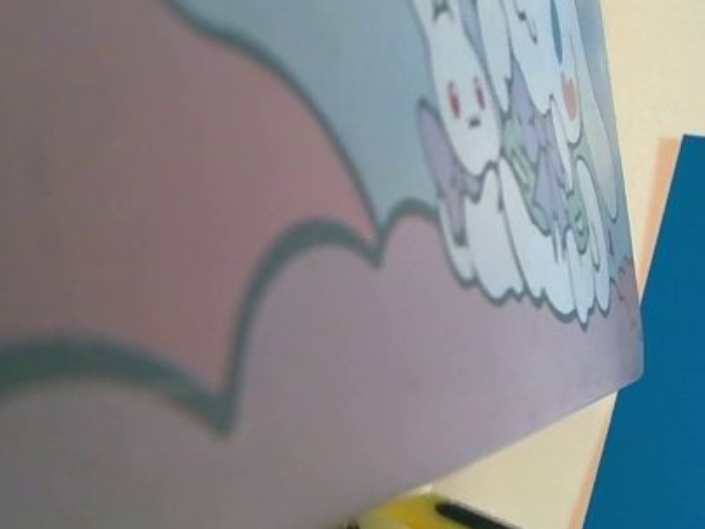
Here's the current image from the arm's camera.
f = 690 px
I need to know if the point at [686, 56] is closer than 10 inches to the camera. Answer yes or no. no
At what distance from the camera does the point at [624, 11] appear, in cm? 62.5 centimetres
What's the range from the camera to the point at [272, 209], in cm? 6.8 centimetres
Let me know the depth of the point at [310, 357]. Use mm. 71 millimetres
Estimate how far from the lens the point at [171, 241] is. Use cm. 5.7 centimetres
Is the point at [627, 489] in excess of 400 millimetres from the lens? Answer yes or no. yes
